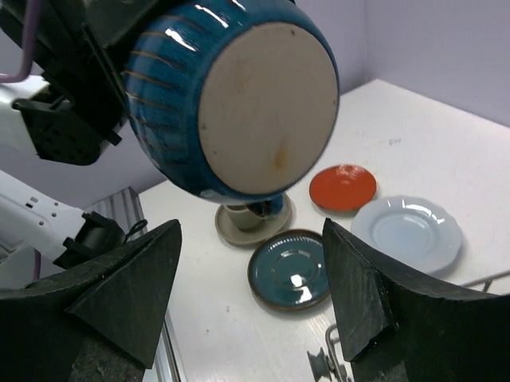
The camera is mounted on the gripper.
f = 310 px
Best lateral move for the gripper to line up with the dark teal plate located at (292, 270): right.
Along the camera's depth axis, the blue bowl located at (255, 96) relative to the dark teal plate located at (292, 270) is closer.
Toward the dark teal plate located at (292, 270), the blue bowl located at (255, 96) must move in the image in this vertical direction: down.
